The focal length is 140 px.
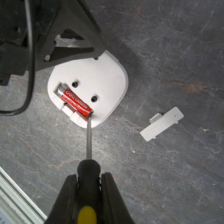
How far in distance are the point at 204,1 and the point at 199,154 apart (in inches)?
6.81

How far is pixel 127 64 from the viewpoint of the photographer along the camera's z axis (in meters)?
0.19

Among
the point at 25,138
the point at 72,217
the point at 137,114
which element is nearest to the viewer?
the point at 72,217

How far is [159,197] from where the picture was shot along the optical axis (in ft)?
0.74

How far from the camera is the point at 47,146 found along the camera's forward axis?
0.744ft

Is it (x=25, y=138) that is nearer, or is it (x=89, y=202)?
(x=89, y=202)

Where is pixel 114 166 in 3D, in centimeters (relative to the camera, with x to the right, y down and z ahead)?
(0.1, 8.1, 22.2)

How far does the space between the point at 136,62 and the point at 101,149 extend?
13.1cm

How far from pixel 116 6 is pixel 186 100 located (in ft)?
0.48

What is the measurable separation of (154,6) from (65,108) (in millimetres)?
163

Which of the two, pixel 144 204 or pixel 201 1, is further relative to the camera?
pixel 144 204

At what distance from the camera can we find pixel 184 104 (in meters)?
0.20

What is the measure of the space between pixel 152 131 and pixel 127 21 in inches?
5.61

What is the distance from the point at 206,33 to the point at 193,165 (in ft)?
0.52

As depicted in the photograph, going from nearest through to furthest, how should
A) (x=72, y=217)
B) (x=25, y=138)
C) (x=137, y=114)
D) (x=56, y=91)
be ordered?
(x=72, y=217)
(x=56, y=91)
(x=137, y=114)
(x=25, y=138)

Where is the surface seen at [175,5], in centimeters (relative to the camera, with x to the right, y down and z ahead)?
(7.3, -11.8, 17.3)

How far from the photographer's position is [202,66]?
0.18 meters

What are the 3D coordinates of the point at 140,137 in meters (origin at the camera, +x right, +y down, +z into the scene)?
(0.039, 0.034, 0.209)

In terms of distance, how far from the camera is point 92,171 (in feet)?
0.27

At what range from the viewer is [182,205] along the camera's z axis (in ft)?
0.73

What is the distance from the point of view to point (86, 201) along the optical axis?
0.07 meters

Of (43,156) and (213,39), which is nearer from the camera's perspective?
(213,39)

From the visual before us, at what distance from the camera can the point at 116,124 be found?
0.682 feet
